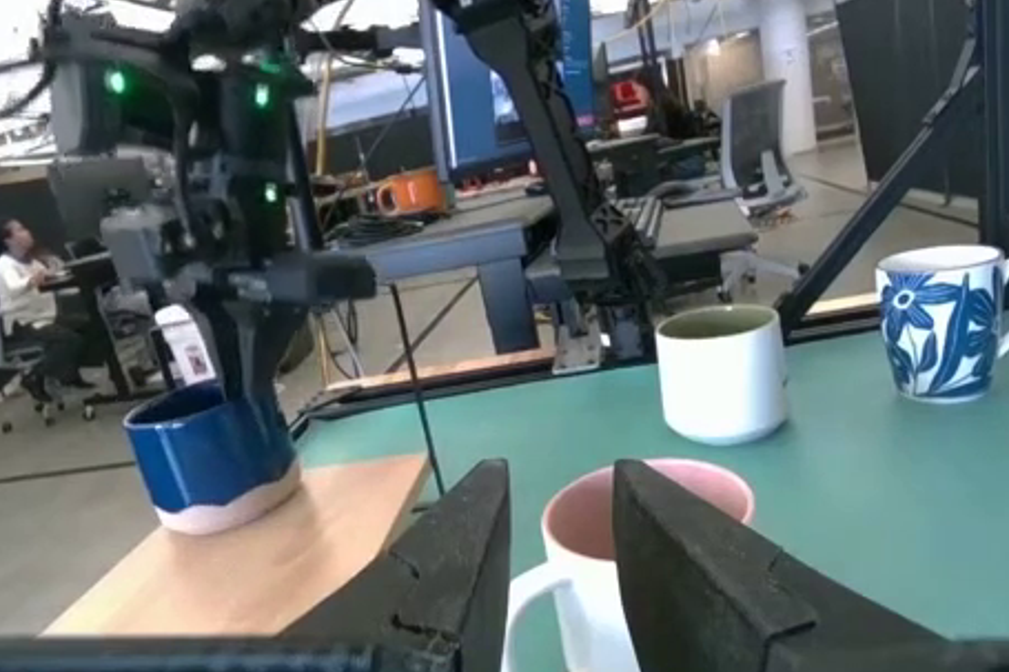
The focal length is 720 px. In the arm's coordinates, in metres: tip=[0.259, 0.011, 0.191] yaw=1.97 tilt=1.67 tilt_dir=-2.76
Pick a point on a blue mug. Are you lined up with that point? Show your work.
Blue mug: pixel (209, 457)
Going straight down, the gripper lands: below the image
Gap right in the image ≈ -0.230 m
Gap up in the image ≈ 0.354 m
Image right, in the arm's axes = (cos(yaw), sin(yaw)) = (cos(1.97), sin(1.97)) = (-0.389, 0.921)
Image up, in the arm's axes = (-sin(yaw), cos(yaw)) = (-0.921, -0.389)
Move = gap right × image right + gap up × image up = -0.230 × (-0.389, 0.921) + 0.354 × (-0.921, -0.389) = (-0.237, -0.350) m
Target = tip + move = (0.259, 0.011) + (-0.237, -0.350) = (0.022, -0.339) m
Length of the move = √((-0.237)² + (-0.350)²) = 0.423 m
Lined up (within 0.02 m)? 0.423 ≥ 0.02, so no
